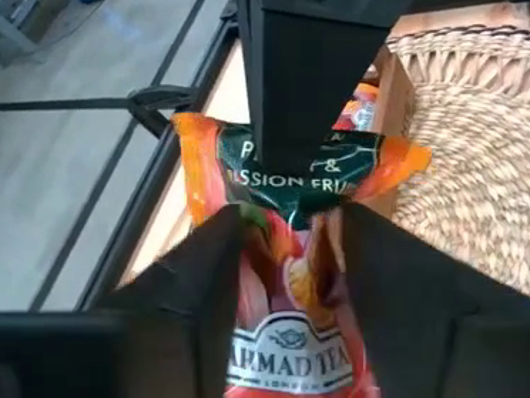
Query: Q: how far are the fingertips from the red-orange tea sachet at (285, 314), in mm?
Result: 22 millimeters
